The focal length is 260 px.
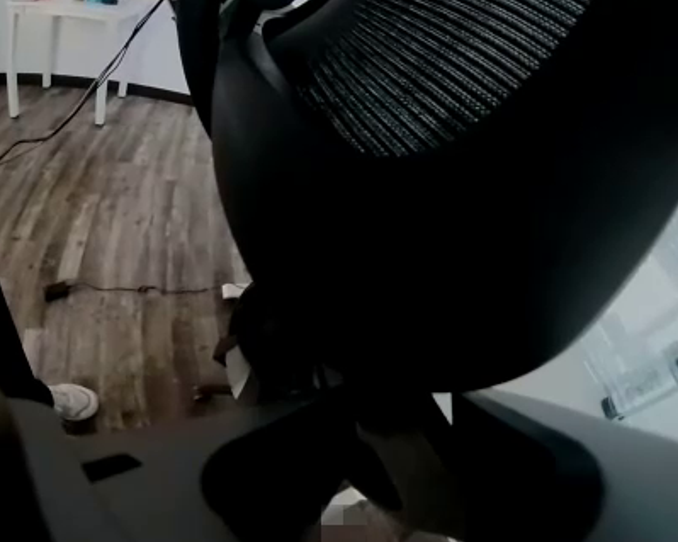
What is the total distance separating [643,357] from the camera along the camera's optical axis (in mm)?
325

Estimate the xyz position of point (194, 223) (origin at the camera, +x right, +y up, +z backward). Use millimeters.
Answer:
(-806, 252, -1404)

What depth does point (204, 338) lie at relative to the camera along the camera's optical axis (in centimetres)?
109.8

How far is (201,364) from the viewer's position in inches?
40.63

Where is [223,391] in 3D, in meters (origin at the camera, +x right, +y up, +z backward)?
(-0.482, -0.475, -1.002)

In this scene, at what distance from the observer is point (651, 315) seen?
1.037 feet

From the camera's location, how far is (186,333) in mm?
1076

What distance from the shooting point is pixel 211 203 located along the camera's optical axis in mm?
1534

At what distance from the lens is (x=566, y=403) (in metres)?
0.388

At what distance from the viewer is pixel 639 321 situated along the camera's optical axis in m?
0.341

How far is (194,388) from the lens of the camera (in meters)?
0.965
